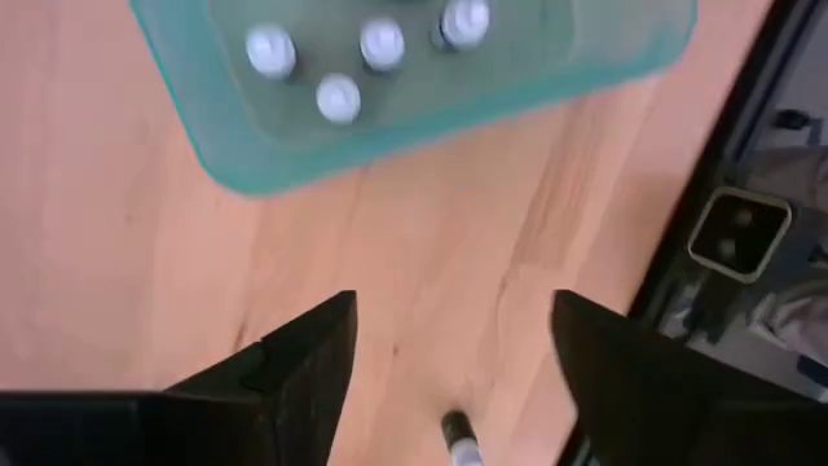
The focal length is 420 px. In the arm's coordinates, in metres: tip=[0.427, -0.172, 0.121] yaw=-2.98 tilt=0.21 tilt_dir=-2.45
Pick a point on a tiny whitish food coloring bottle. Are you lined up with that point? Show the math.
Tiny whitish food coloring bottle: pixel (272, 49)
Spot straight below the gripper: (396, 220)
Error right in the image ~ -0.051 m
Error up in the image ~ 0.076 m
Image right, in the arm's axes = (cos(yaw), sin(yaw)) = (cos(-2.98), sin(-2.98)) = (-0.987, -0.161)
Image up, in the arm's axes = (-sin(yaw), cos(yaw)) = (0.161, -0.987)
Move = error right * image right + error up * image up = -0.051 * (-0.987, -0.161) + 0.076 * (0.161, -0.987) = (0.063, -0.067) m
New position = tip + move = (0.427, -0.172) + (0.063, -0.067) = (0.490, -0.239) m
Distance to move = sqrt(0.063**2 + (-0.067)**2) = 0.092 m
Lined up (within 0.02 m)? 0.092 >= 0.02, so no
